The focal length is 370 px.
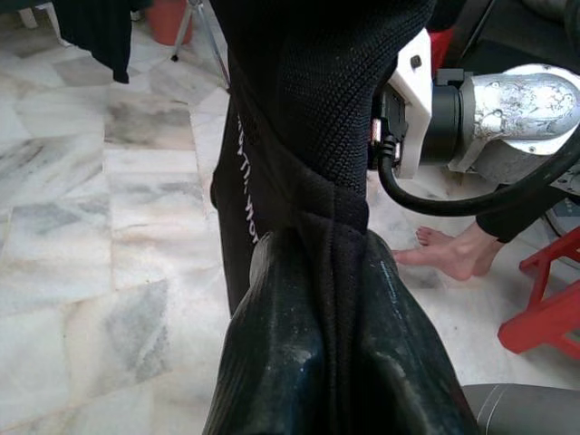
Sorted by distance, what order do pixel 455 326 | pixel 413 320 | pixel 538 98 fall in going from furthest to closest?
pixel 455 326, pixel 538 98, pixel 413 320

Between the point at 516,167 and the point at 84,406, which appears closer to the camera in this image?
the point at 516,167

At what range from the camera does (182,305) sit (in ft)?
3.087

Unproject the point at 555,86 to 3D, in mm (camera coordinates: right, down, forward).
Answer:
(153, -77, 215)

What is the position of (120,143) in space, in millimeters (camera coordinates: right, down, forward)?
(-606, -258, 1274)

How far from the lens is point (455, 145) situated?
0.228 metres

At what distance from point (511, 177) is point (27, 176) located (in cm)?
133.0

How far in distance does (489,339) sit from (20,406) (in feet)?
3.727

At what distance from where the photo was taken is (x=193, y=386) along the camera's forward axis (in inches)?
32.72

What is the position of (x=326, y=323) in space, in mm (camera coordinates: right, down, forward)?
(5, 18, 60)

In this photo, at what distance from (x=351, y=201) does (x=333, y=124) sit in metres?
0.015

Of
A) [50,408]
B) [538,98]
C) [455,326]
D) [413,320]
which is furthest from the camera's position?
[455,326]

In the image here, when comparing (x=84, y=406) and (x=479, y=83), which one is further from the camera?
(x=84, y=406)

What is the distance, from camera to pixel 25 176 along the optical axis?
1136mm

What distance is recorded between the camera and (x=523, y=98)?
0.705 ft

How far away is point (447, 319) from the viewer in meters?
1.022

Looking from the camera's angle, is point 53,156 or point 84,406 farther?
point 53,156

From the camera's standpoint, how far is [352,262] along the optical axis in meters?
0.065

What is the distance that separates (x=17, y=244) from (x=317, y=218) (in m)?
1.197

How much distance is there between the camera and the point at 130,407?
0.791 m

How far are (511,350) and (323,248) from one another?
1153 millimetres

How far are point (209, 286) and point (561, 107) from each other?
894 mm

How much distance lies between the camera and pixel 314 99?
0.235 ft
